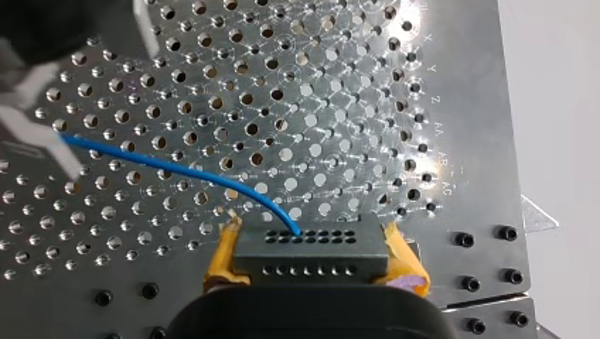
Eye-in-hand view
How far does the bench seen at (340, 85) sit from the surface at (111, 170)?
A: 0.311 meters
B: 0.158 meters
Answer:
B
Distance, the surface at (456, 325) to the surface at (259, 129)?
A: 0.068 meters
B: 0.314 meters
C: 0.113 meters
D: 0.189 meters
Answer:
D
What distance is the bench seen at (340, 85) from the camera at?
A: 0.578 meters
B: 0.279 meters
C: 0.134 meters
Answer:
B
Find the depth of the surface at (456, 325).
A: 0.521 meters
B: 0.164 meters
C: 0.292 meters
D: 0.929 meters
Answer:
C
The surface at (112, 305) is less than 0.2 meters from camera, true?
A: Yes
B: No
Answer:
B
Tell me the distance from the viewpoint to the surface at (532, 134).
A: 1.339 meters
B: 0.298 meters
C: 0.632 meters
Answer:
B
what depth is the surface at (531, 28) at
A: 0.193 meters
B: 0.129 meters
C: 0.086 meters
D: 0.288 meters
Answer:
D
